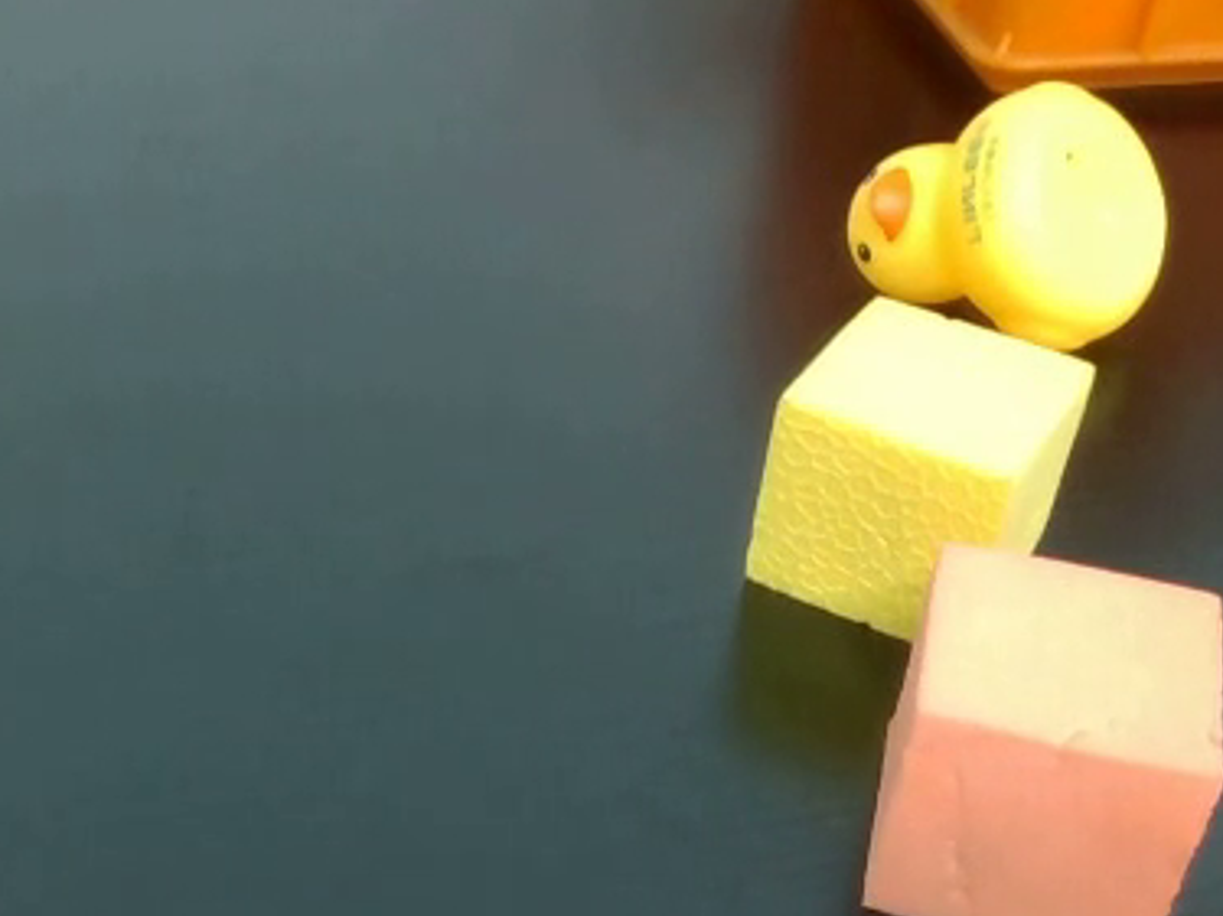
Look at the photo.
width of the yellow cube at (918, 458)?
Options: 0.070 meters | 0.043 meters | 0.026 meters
0.043 meters
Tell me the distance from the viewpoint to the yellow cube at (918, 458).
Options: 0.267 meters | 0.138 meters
0.267 meters
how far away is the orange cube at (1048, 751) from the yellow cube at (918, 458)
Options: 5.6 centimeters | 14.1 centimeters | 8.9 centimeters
5.6 centimeters
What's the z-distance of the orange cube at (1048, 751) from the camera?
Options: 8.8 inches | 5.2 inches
8.8 inches
